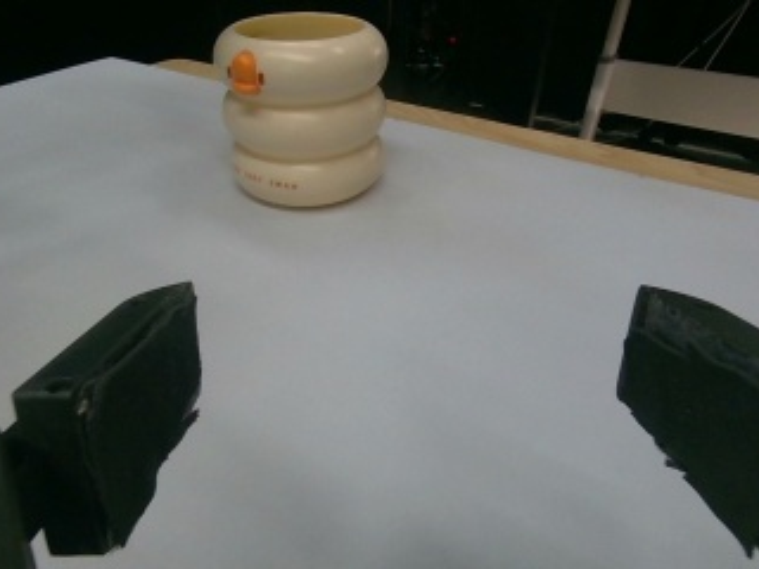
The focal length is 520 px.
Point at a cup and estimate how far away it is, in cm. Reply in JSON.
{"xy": [300, 60], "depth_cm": 27.1}
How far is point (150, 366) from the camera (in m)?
0.074
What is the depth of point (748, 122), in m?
1.385
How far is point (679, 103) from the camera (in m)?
1.450
